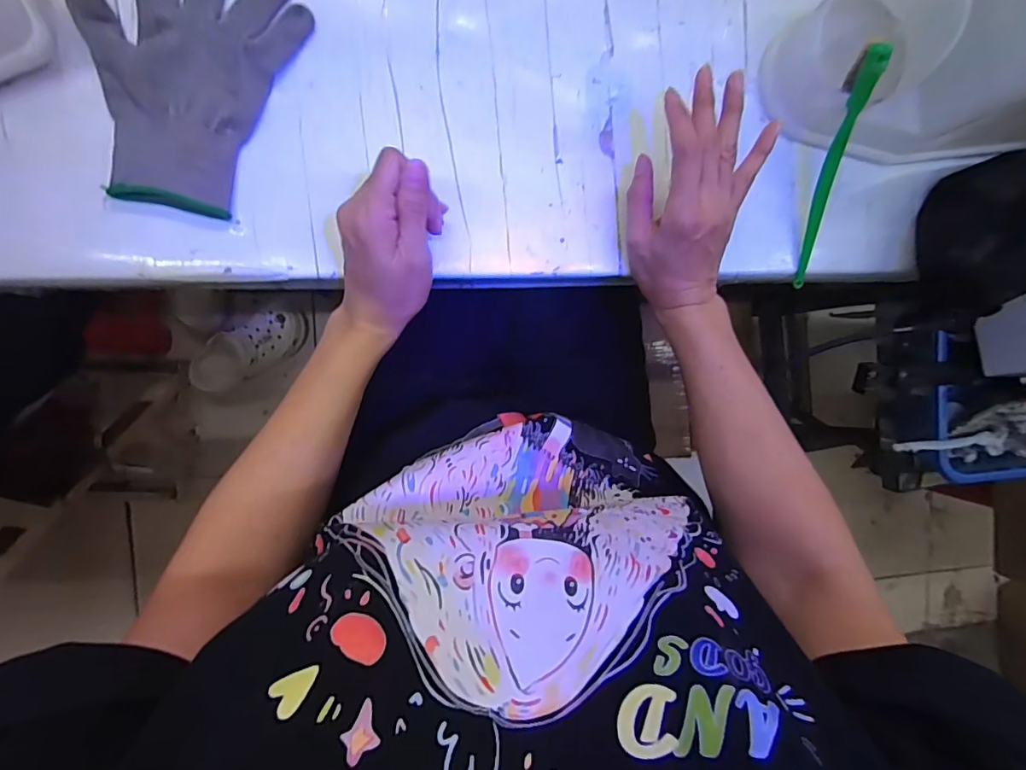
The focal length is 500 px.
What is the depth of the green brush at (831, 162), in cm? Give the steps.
Edges: (886, 43), (793, 285)
Physical size parallel to the image plane ~ 19.9 cm
Apparent size = sqrt((886 - 793)**2 + (285 - 43)**2) = 259 px
Distance = focal length * physical size / apparent size = 500 * 19.9 / 259 = 38.4 cm
